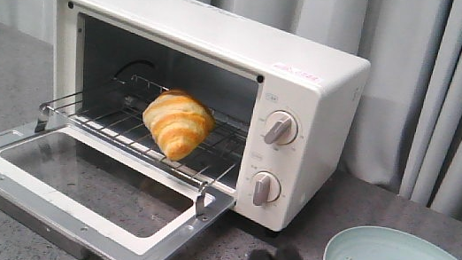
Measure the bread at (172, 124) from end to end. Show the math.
Actual size ≈ 7.1 cm
Opposite edges: (156, 142), (196, 101)
Size in pixels = sqrt((196 - 156)^2 + (142 - 101)^2) = 57 px
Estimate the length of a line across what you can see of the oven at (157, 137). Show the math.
Actual size ≈ 37.2 cm
Opposite edges: (51, 100), (315, 192)
Size in pixels = sqrt((315 - 51)^2 + (192 - 100)^2) = 280 px
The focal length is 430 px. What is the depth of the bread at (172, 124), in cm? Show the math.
Depth = focal length * actual size / size in pixels = 430 * 7.1 / 57 = 53.6 cm
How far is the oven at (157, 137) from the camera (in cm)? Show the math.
Depth = focal length * actual size / size in pixels = 430 * 37.2 / 280 = 57.1 cm
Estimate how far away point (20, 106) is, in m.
0.676
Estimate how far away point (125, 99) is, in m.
0.672
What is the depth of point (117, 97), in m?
0.661
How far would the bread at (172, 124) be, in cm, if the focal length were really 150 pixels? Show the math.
Depth = focal length * actual size / size in pixels = 150 * 7.1 / 57 = 18.7 cm
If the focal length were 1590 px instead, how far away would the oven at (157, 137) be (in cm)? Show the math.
Depth = focal length * actual size / size in pixels = 1590 * 37.2 / 280 = 211.2 cm
